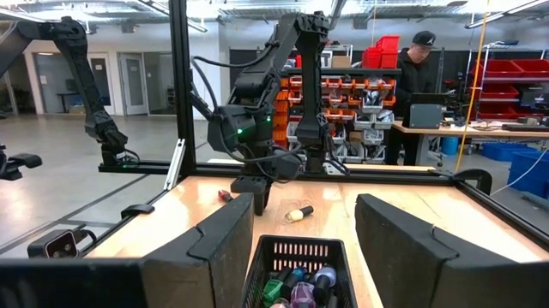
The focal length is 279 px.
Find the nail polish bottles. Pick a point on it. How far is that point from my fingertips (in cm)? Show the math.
Where the fingertips would meet: pixel (301, 202), depth ≈ 10.9 cm
Nail polish bottles: pixel (296, 286), depth ≈ 33.8 cm
Forward = object depth - fingertip depth = 33.8 - 10.9 = 22.9 cm
Right of the fingertips ≈ 1.7 cm
Down from the fingertips ≈ 14.2 cm
Distance = √(forward² + right² + down²) = √(22.9² + 1.7² + 14.2²) = 27.0 cm
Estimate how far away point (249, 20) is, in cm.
491.2
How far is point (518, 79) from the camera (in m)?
3.375
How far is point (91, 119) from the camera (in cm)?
77.4
